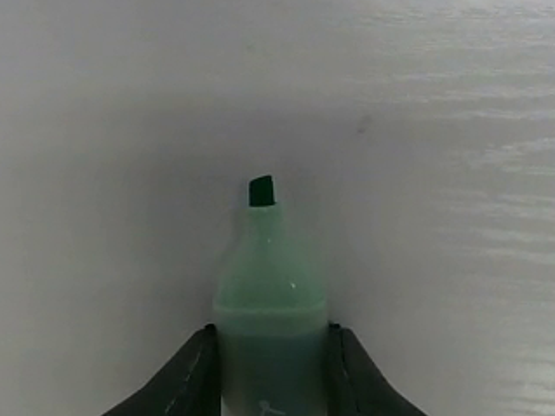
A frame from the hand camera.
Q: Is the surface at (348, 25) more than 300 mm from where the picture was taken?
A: no
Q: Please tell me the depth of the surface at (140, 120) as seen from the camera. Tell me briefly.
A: The distance from the camera to the surface at (140, 120) is 147 mm.
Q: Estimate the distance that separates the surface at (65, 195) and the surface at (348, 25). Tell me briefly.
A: Measured in 3D, the distance from the surface at (65, 195) to the surface at (348, 25) is 71 mm.
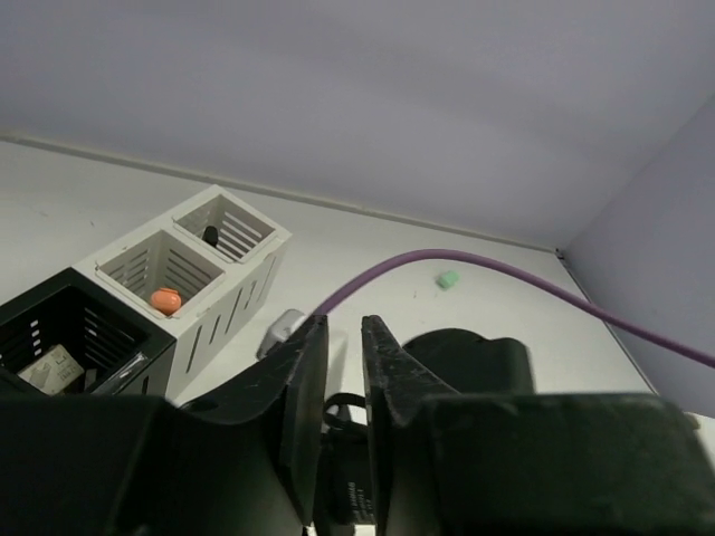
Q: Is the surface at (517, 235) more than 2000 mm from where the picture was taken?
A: no
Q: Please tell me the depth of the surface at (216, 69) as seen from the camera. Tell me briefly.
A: The distance from the camera to the surface at (216, 69) is 622 mm.
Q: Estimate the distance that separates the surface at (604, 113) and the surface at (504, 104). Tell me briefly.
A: Measured in 3D, the distance from the surface at (604, 113) to the surface at (504, 104) is 211 mm.
